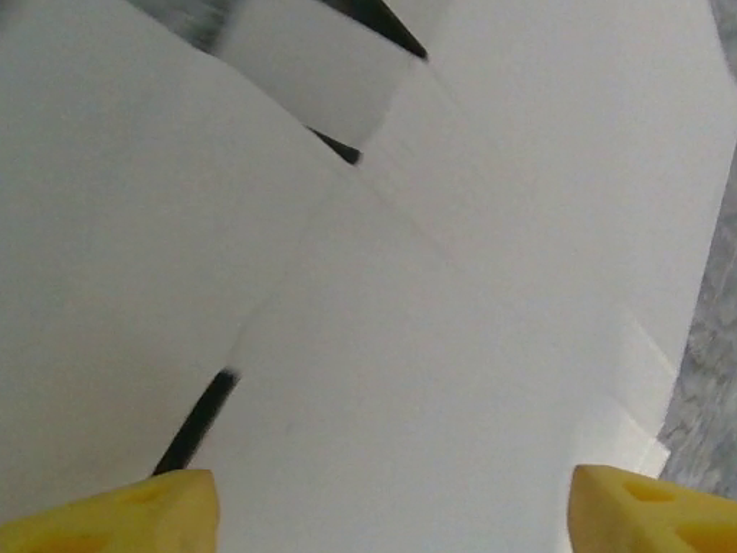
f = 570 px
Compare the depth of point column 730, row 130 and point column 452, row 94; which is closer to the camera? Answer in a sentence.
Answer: Looking at point column 730, row 130 and point column 452, row 94, the camera sits closer to point column 452, row 94.
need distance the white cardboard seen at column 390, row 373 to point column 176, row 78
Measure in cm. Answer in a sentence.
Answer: The distance separating the white cardboard seen at column 390, row 373 and point column 176, row 78 is roughly 9.7 cm.
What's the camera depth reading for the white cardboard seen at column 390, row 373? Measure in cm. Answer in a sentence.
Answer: The white cardboard seen at column 390, row 373 is at a depth of 16.6 cm.
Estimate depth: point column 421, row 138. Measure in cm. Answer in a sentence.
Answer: From the viewpoint of this photo, point column 421, row 138 is 15.7 cm away.
